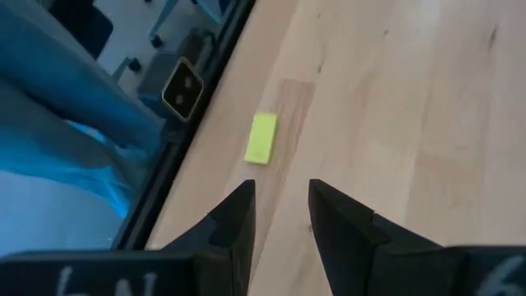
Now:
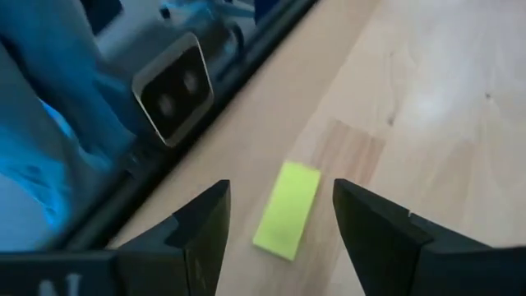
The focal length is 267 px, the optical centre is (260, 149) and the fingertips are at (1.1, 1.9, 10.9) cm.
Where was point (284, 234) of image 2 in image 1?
[260, 153]
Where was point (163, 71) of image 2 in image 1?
[170, 82]
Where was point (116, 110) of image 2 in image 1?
[154, 110]
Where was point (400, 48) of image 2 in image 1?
[325, 11]
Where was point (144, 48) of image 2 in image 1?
[159, 74]
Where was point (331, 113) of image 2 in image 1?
[281, 75]
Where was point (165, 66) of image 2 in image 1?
[171, 79]
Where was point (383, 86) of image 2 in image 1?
[313, 44]
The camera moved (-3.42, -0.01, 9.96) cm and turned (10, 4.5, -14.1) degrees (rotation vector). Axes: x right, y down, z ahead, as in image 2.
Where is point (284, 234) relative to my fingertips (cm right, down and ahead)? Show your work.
In image 1: (260, 153)
Lens distortion: small
With the camera's turn undone = (260, 153) rotated by (-10, -4.5, 14.1) degrees = (232, 197)
Parallax in x = 232 − 284 = -52 px
Pixels from centre = 232 − 260 = -28 px
Depth = (focal length × move right − pixels from centre × move ahead) ÷ parallax = (267 × (-3.42) − (-28) × 9.96) ÷ (-52) = (-913.14 − (-278.88)) ÷ (-52) = -634.26 ÷ (-52) = 12.2 cm
Right of the camera = (x − centre x) × depth ÷ focal length = (284 − 260) × 12.2 ÷ 267 = 1.1 cm
Down from the camera = (y − centre y) × depth ÷ focal length = (234 − 149) × 12.2 ÷ 267 = 3.9 cm
From the fingertips = (right, down, depth) − fingertips = (1.1, 3.9, 12.2) − (1.1, 1.9, 10.9) = (0.0, 2.0, 1.3) cm
Between the fingers? no
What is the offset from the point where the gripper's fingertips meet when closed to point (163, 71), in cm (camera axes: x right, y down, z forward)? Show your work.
In image 1: (170, 82)
Lens distortion: small
With the camera's turn undone = (170, 82) rotated by (-10, -4.5, 14.1) degrees = (163, 106)
Parallax in y = 106 − 71 = 35 px
Pixels from centre = 106 − 149 = -43 px
Depth = (focal length × move down − pixels from centre × move ahead) ÷ parallax = (267 × (-0.01) − (-43) × 9.96) ÷ 35 = (-2.67 − (-428.28)) ÷ 35 = 425.61 ÷ 35 = 12.2 cm
Right of the camera = (x − centre x) × depth ÷ focal length = (163 − 260) × 12.2 ÷ 267 = -4.4 cm
Down from the camera = (y − centre y) × depth ÷ focal length = (71 − 149) × 12.2 ÷ 267 = -3.6 cm
From the fingertips = (right, down, depth) − fingertips = (-4.4, -3.6, 12.2) − (1.1, 1.9, 10.9) = (-5.5, -5.5, 1.3) cm
Between the fingers? no
